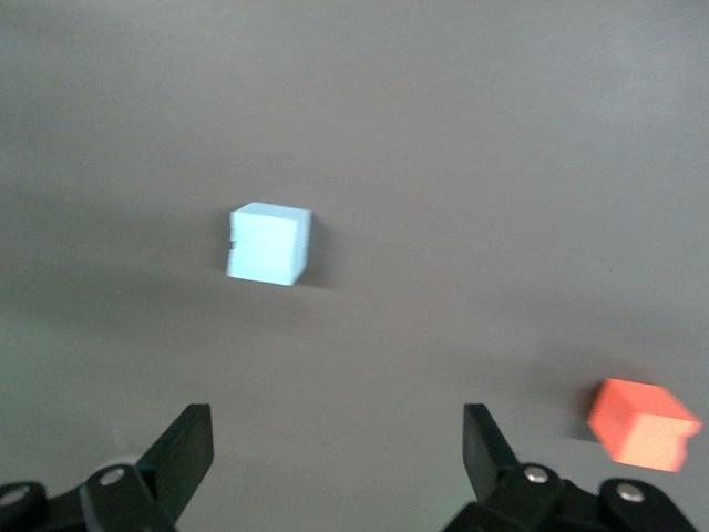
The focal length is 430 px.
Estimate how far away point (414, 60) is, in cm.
38.3
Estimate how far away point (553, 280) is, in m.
0.440
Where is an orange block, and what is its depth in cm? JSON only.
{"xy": [638, 421], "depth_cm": 41.7}
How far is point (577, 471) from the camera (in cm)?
51.1
